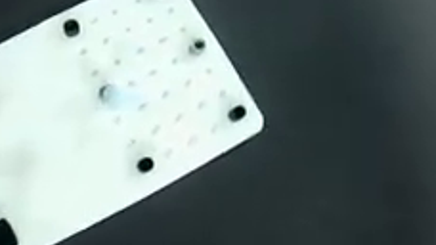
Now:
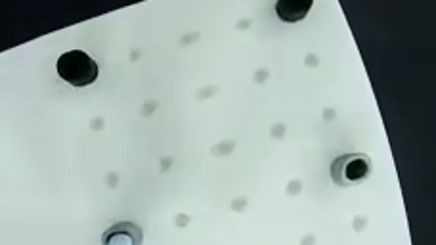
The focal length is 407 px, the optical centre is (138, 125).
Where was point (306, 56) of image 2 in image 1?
[169, 9]
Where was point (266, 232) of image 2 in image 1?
[167, 82]
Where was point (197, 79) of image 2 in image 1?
[123, 26]
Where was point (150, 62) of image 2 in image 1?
[101, 24]
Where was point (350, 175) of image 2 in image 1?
[197, 49]
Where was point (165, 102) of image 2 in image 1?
[111, 37]
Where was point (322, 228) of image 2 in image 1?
[192, 76]
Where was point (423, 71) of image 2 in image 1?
[226, 6]
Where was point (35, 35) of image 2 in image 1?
[41, 21]
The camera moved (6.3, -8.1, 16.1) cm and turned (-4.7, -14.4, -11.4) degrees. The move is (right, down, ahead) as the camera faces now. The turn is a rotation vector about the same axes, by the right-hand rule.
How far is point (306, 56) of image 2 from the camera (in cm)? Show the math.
Same point in image 1: (169, 9)
Lens distortion: too large to triangulate
Depth ≈ 13.3 cm
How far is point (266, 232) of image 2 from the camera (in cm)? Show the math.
Same point in image 1: (167, 82)
Lens distortion: too large to triangulate
Depth ≈ 12.9 cm
